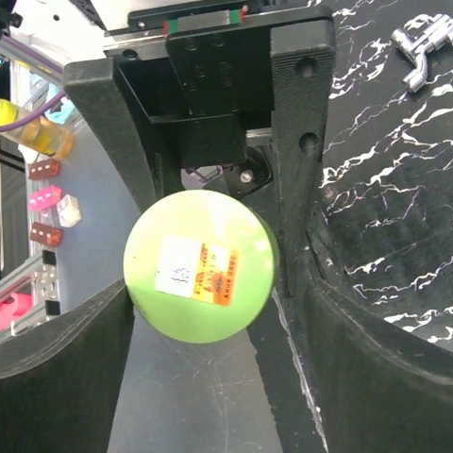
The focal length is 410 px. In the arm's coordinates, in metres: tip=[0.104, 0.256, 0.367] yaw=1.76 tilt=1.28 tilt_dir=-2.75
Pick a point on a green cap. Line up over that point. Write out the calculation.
Green cap: pixel (201, 250)
Going straight down, the gripper lands at: (409, 342)
Offset right in the picture ≈ 0.008 m (measured in the arm's xy plane; from this camera angle, the point appears left of the landing spot)
Offset up in the picture ≈ 0.006 m
Picture right, in the arm's axes = (cos(yaw), sin(yaw)) = (cos(1.76), sin(1.76)) = (-0.188, 0.982)
Picture up, in the arm's axes = (-sin(yaw), cos(yaw)) = (-0.982, -0.188)
Move = offset right · picture right + offset up · picture up = 0.008 · (-0.188, 0.982) + 0.006 · (-0.982, -0.188) = (-0.007, 0.007) m
Goal = tip + move = (0.104, 0.256) + (-0.007, 0.007) = (0.097, 0.263) m
Length of the move = √((-0.007)² + 0.007²) = 0.010 m
Lined up to begin with (within 0.02 m)? 0.010 < 0.02, so yes
